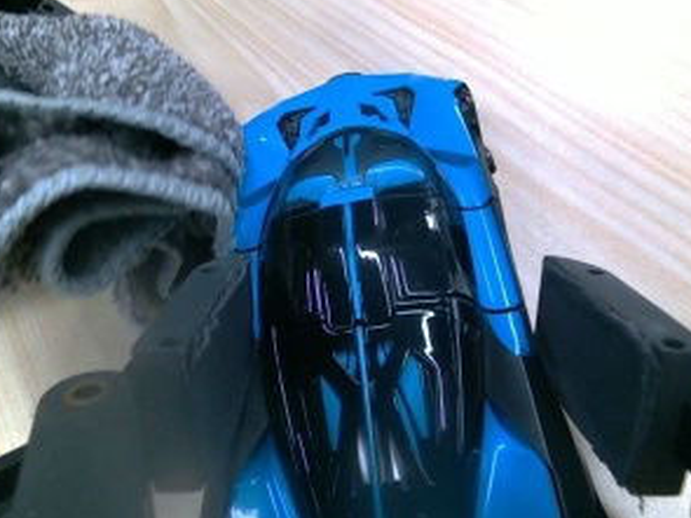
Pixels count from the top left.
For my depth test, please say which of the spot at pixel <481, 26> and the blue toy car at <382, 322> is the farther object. spot at pixel <481, 26>
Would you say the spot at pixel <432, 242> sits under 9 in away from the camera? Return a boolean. true
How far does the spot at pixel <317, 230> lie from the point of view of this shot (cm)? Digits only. 10.2
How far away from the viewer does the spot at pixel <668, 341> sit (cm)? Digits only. 6.4
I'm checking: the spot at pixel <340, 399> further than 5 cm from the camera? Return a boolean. true
